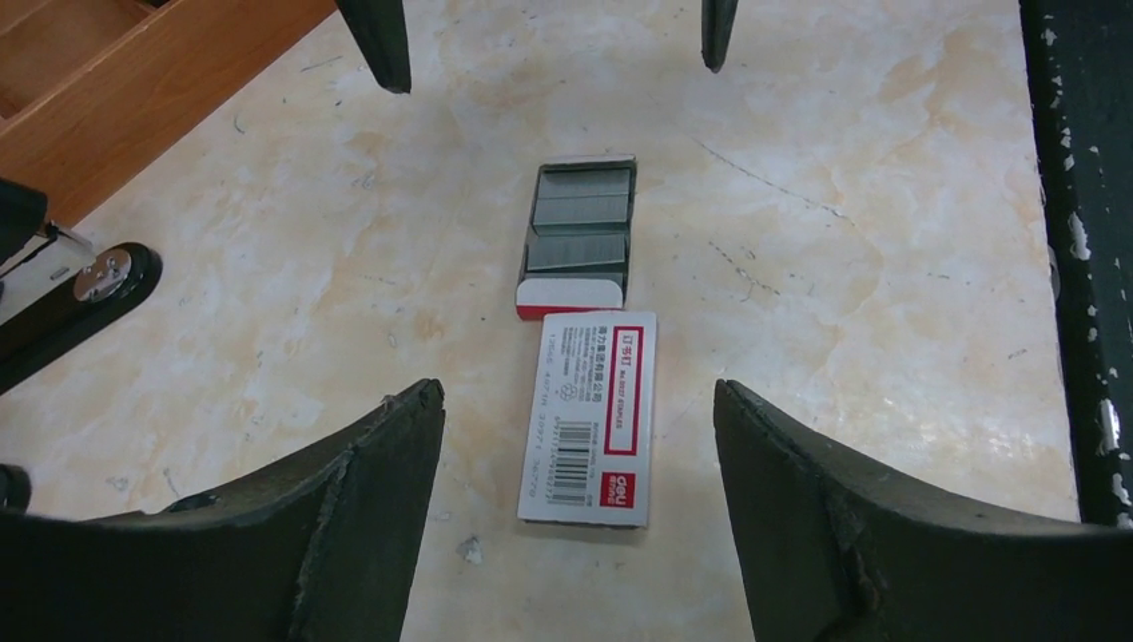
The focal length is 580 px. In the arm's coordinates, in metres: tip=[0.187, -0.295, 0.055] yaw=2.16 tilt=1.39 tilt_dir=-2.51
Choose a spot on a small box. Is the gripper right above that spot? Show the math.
Small box: at (584, 487)
Spot straight below the gripper: (601, 433)
Gap right in the picture ≈ -0.005 m
Gap up in the picture ≈ -0.016 m
Picture right, in the arm's axes = (cos(yaw), sin(yaw)) = (cos(2.16), sin(2.16)) = (-0.556, 0.831)
Picture up, in the arm's axes = (-sin(yaw), cos(yaw)) = (-0.831, -0.556)
Move = gap right × picture right + gap up × picture up = -0.005 × (-0.556, 0.831) + (-0.016) × (-0.831, -0.556) = (0.016, 0.005) m
Target = tip + move = (0.187, -0.295) + (0.016, 0.005) = (0.203, -0.290) m
Length of the move = √(0.016² + 0.005²) = 0.017 m
Lined up (within 0.02 m)? 0.017 < 0.02, so yes
